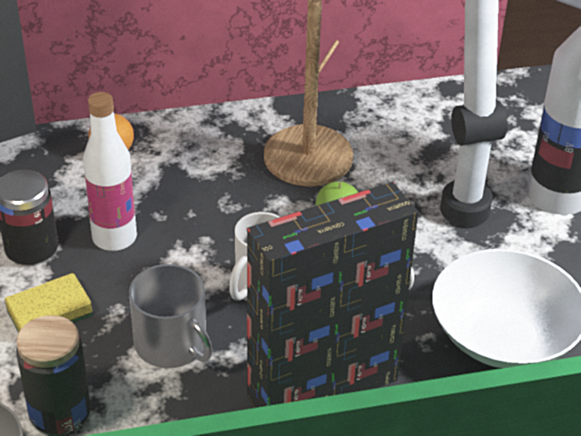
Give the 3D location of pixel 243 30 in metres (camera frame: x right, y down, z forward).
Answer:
(-0.081, -0.323, 2.112)

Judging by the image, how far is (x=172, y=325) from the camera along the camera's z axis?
144.8cm

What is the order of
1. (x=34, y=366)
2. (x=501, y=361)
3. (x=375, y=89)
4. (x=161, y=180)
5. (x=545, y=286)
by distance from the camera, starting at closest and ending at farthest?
(x=34, y=366)
(x=501, y=361)
(x=545, y=286)
(x=161, y=180)
(x=375, y=89)

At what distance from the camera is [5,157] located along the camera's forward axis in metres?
1.784

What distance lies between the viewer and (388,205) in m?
1.310

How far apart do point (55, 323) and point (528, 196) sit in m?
0.723

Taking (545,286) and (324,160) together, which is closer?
(545,286)

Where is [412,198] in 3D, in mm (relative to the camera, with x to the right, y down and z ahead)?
(173, -28, 1739)

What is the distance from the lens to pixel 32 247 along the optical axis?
1.596 metres

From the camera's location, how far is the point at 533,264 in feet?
5.174

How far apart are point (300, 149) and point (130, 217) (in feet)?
0.973

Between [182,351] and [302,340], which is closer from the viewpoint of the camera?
[302,340]

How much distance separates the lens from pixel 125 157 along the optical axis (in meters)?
1.566

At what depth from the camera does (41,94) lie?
83.05 inches

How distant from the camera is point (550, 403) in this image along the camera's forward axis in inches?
48.57

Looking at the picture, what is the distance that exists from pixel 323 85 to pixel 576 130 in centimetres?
70.1

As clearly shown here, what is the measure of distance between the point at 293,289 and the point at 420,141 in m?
0.606

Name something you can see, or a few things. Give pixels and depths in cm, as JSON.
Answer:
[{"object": "box", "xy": [329, 297], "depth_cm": 132.8}, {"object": "bowl", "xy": [508, 307], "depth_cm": 158.1}]
